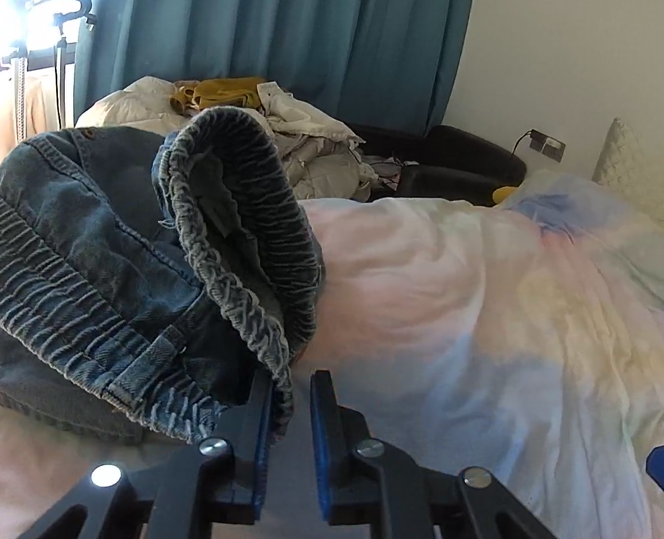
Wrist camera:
How much extra depth does the surface at x=394, y=145 have over the surface at x=537, y=512 in centimetres?
Answer: approximately 146.5cm
Measure how far the surface at x=537, y=512 and the surface at x=568, y=151 are from each other. Use centimetres.
Answer: approximately 143.7cm
Taking 200cm as the threshold, is the surface at x=510, y=166 beyond it from the camera?
Answer: no
Please report the distance between the lens and the surface at x=22, y=358. Use centimetres.
Answer: approximately 17.5cm
Any idea how far the surface at x=510, y=166 is from the surface at x=22, y=358 in centimetres?
Answer: approximately 157.2cm
Could you estimate how far the surface at x=386, y=96 is from the camera in centimetres?
Answer: approximately 157.2cm
dist the surface at x=394, y=145 to the surface at x=386, y=96 in centimetres?
Answer: approximately 25.0cm
